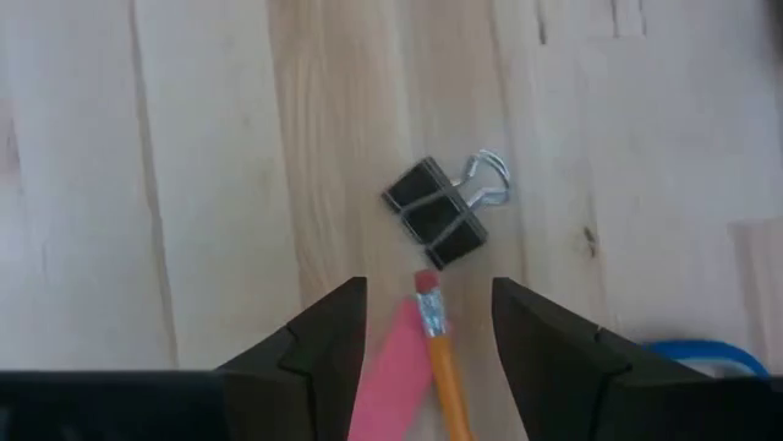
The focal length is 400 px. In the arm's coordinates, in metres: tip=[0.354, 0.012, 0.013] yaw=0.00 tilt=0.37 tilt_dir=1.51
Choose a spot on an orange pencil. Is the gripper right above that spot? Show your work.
Orange pencil: at (437, 359)
Spot straight below the gripper: (422, 277)
Error right in the picture ≈ 0.004 m
Error up in the picture ≈ -0.026 m
Picture right, in the arm's axes = (cos(yaw), sin(yaw)) = (cos(0.00), sin(0.00)) = (1.000, 0.000)
Picture up, in the arm's axes = (-sin(yaw), cos(yaw)) = (0.000, 1.000)
Move = error right × picture right + error up × picture up = 0.004 × (1.000, 0.000) + (-0.026) × (0.000, 1.000) = (0.004, -0.026) m
Goal = tip + move = (0.354, 0.012) + (0.004, -0.026) = (0.358, -0.014) m
Length of the move = √(0.004² + (-0.026)²) = 0.026 m
Lined up (within 0.02 m)? 0.026 ≥ 0.02, so no
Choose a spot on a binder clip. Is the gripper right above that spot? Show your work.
Binder clip: at (443, 210)
Spot straight below the gripper: (422, 277)
Error right in the picture ≈ 0.005 m
Error up in the picture ≈ 0.023 m
Picture right, in the arm's axes = (cos(yaw), sin(yaw)) = (cos(0.00), sin(0.00)) = (1.000, 0.000)
Picture up, in the arm's axes = (-sin(yaw), cos(yaw)) = (0.000, 1.000)
Move = error right × picture right + error up × picture up = 0.005 × (1.000, 0.000) + 0.023 × (0.000, 1.000) = (0.005, 0.023) m
Goal = tip + move = (0.354, 0.012) + (0.005, 0.023) = (0.359, 0.035) m
Length of the move = √(0.005² + 0.023²) = 0.024 m
Lined up (within 0.02 m)? 0.024 ≥ 0.02, so no
